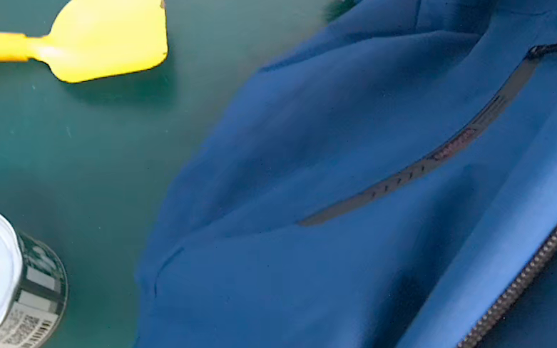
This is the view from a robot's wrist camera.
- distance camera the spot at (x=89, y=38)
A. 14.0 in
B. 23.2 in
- A
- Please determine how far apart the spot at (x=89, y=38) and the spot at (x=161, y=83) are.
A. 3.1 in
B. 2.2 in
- B
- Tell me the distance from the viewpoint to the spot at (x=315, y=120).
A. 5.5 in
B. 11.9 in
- B
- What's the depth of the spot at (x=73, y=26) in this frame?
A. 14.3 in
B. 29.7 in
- A
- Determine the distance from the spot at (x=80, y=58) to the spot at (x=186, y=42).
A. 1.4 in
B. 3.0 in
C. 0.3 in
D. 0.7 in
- B
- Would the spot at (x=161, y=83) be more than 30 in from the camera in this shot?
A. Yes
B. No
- B
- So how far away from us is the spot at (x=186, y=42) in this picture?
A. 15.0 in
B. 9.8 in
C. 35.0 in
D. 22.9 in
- A
